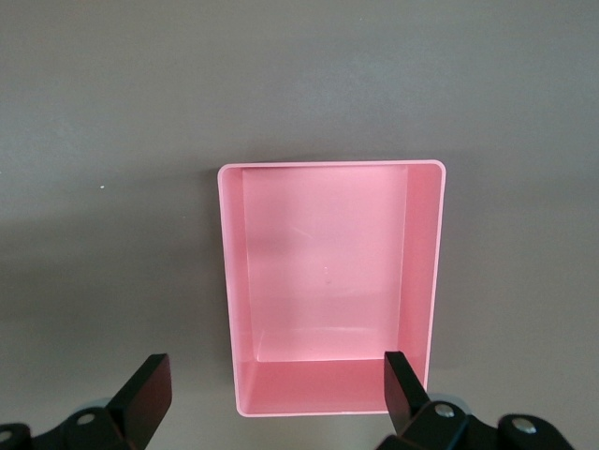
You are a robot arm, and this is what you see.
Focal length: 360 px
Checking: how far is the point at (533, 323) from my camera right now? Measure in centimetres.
The point at (533, 323) sits about 54.0 cm away.

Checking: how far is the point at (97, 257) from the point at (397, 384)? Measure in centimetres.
I get 49.7 cm.

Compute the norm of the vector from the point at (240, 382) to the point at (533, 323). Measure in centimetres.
Just about 43.9 cm.

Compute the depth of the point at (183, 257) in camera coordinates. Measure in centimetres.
I'd estimate 50.7 cm.

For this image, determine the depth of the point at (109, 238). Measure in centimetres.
It's 49.9 cm away.

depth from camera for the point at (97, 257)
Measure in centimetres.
50.6 cm or so.

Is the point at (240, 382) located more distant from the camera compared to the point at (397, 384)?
Yes

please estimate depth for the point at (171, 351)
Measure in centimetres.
Estimated at 54.9 cm.

